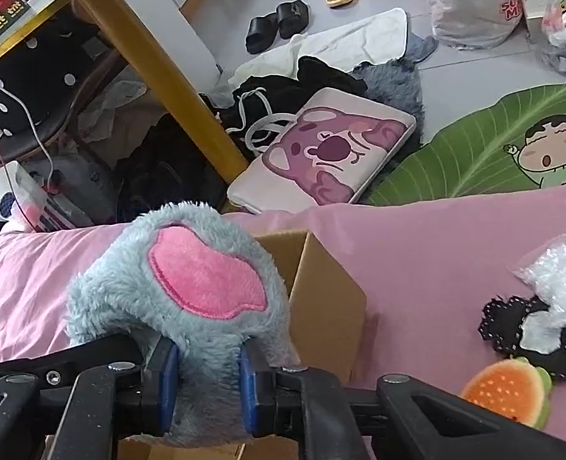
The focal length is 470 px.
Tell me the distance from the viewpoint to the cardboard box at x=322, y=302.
25.5 cm.
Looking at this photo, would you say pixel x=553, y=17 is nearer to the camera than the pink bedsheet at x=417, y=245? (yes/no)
No.
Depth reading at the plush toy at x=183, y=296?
12.9 cm.
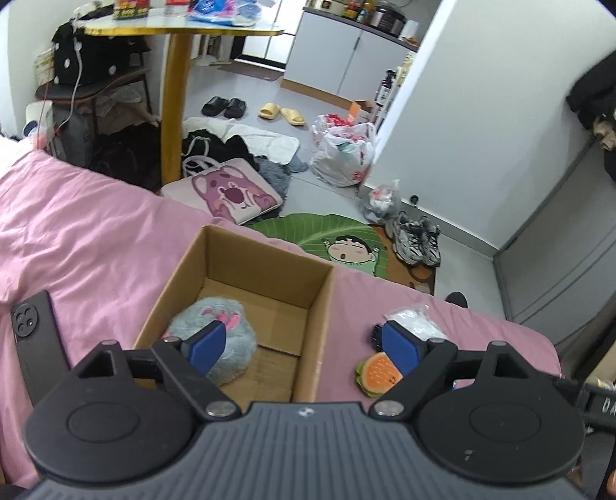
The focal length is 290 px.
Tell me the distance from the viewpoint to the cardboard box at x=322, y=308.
28.5 cm.
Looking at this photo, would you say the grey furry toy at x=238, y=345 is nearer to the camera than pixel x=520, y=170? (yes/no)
Yes.
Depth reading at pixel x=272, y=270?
32.2 cm.
